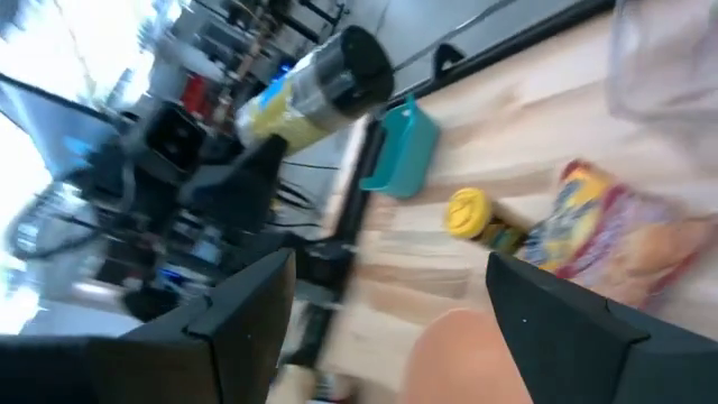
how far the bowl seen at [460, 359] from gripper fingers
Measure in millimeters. 300 mm
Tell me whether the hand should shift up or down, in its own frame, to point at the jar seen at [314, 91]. Up
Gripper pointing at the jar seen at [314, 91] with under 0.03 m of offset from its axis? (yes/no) No
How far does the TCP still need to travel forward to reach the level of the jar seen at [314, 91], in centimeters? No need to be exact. 11 cm
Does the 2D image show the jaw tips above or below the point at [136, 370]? Above
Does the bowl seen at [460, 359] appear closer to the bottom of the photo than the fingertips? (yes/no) Yes
